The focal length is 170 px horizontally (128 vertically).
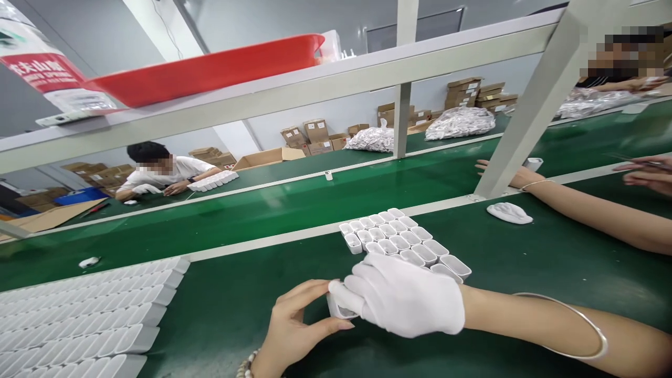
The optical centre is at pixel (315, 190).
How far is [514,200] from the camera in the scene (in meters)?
0.46

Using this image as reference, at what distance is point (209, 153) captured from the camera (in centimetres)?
393.8

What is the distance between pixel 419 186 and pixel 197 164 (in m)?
1.40

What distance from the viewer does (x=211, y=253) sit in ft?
1.59

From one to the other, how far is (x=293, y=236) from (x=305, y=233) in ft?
0.12

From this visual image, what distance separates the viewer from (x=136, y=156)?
94.3cm

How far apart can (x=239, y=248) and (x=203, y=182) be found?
76.4cm

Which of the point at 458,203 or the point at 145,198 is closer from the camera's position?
the point at 458,203

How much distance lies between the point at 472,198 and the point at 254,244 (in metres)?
0.64

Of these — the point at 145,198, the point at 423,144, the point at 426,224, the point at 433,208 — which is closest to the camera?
the point at 426,224

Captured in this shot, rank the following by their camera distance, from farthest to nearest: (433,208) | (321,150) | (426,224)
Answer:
(321,150)
(433,208)
(426,224)

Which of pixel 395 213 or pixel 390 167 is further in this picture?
pixel 390 167

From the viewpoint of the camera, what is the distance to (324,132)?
3153mm

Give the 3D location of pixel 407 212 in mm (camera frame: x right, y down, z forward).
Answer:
(250, 80, 453)

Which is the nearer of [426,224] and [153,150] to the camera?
[426,224]

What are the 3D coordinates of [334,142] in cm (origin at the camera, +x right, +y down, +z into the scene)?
(38.4, -125.2, 332.0)

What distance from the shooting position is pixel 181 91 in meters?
0.24

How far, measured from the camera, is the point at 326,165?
1.03 m

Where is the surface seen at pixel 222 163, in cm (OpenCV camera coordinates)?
(-226.5, -88.1, 410.8)

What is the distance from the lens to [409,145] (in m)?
0.93

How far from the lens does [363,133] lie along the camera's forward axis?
95.9 cm

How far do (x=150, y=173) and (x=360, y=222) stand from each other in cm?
140.2

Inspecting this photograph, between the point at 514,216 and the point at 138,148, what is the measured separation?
157.5 cm
